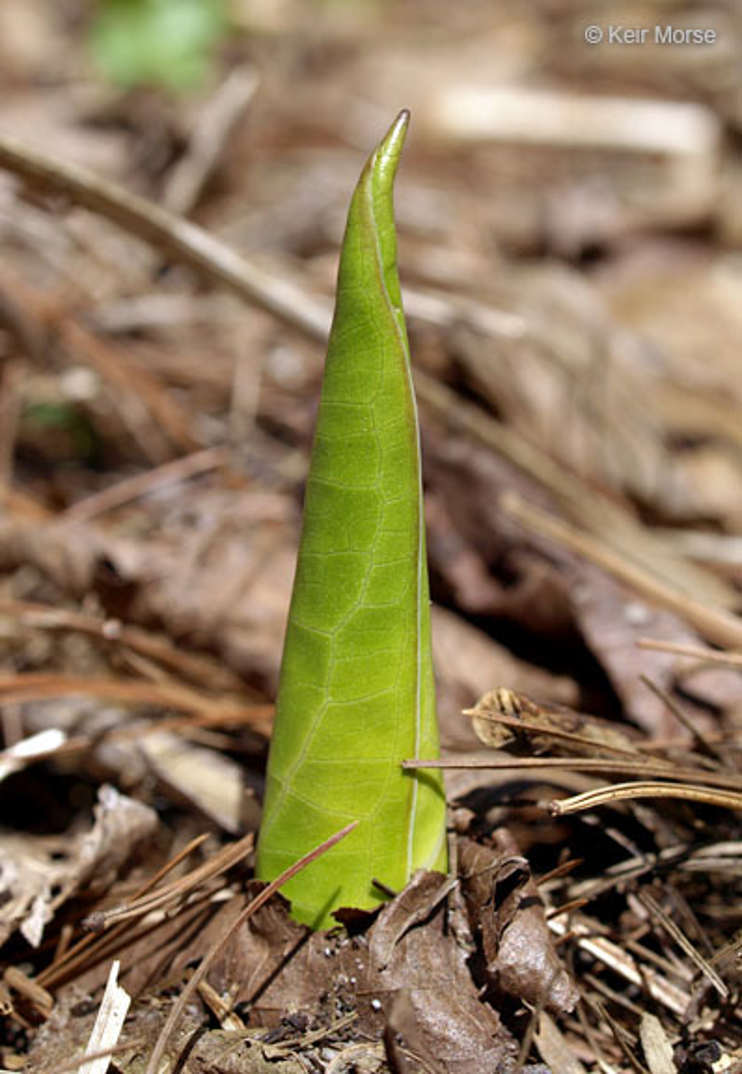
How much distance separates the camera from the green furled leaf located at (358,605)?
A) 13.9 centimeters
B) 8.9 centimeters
A
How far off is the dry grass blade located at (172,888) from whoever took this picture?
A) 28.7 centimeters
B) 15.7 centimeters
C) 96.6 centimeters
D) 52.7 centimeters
B
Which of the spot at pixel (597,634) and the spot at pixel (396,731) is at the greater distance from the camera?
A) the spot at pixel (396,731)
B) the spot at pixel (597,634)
B
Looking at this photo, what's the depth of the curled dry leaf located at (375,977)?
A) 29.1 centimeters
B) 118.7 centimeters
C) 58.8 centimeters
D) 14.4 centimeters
D
